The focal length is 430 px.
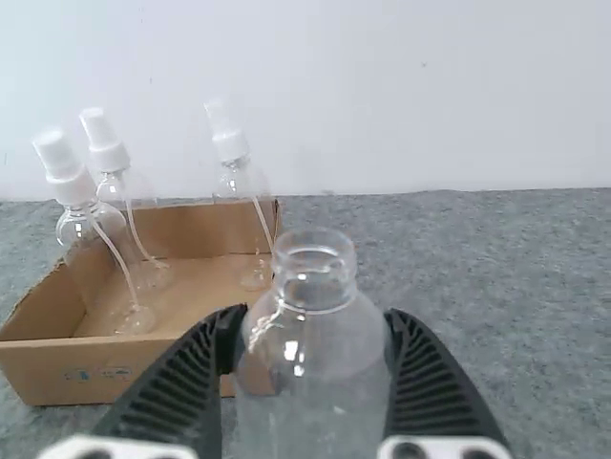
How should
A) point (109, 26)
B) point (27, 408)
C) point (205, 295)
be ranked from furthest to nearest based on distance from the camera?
point (109, 26), point (205, 295), point (27, 408)

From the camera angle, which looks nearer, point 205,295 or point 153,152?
point 205,295

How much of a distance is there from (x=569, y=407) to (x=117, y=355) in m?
0.26

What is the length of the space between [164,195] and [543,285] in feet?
1.32

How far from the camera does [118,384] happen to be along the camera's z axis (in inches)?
10.00

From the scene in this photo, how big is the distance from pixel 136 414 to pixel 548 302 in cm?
31.2

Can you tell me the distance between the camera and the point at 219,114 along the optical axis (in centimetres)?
28.7

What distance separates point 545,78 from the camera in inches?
16.10

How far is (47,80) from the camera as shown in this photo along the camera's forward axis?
1.467ft

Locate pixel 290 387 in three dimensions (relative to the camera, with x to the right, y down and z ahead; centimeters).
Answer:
(-0.6, 4.2, 11.4)

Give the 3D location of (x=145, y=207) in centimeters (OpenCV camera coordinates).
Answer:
(-14.1, -1.9, 36.1)

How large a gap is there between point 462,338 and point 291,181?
0.26 metres

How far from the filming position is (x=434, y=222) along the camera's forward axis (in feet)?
1.38

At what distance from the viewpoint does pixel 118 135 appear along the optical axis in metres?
0.47

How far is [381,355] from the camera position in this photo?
0.375 feet

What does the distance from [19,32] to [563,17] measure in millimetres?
515

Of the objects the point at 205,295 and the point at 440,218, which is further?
the point at 440,218

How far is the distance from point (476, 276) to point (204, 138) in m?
0.31

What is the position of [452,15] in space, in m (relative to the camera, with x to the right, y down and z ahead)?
(0.124, -0.192, 0.388)

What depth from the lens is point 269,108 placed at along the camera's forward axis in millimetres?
445

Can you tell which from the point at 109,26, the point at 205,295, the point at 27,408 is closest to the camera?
the point at 27,408

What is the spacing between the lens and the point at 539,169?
45.5 cm
